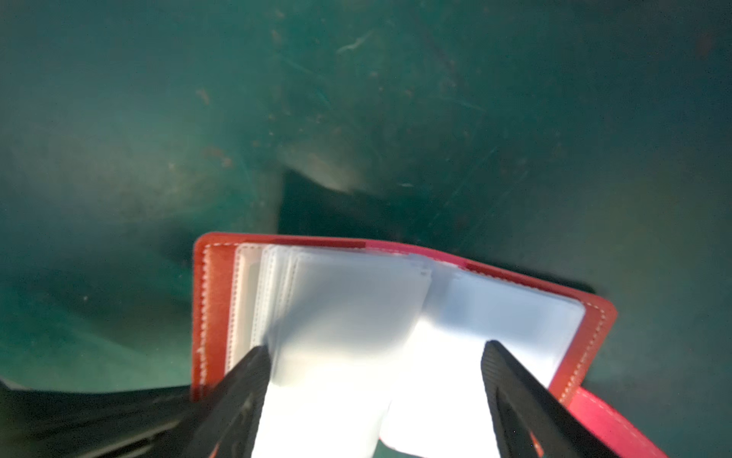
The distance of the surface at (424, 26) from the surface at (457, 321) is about 4.2in.
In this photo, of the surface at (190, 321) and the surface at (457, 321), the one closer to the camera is the surface at (457, 321).
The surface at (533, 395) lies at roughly 2.8in from the camera.
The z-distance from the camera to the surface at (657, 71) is 3.3in.
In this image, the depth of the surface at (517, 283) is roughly 4.2in.
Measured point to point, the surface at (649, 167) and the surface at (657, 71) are 1.2in apart.
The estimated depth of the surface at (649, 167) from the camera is 3.6in.
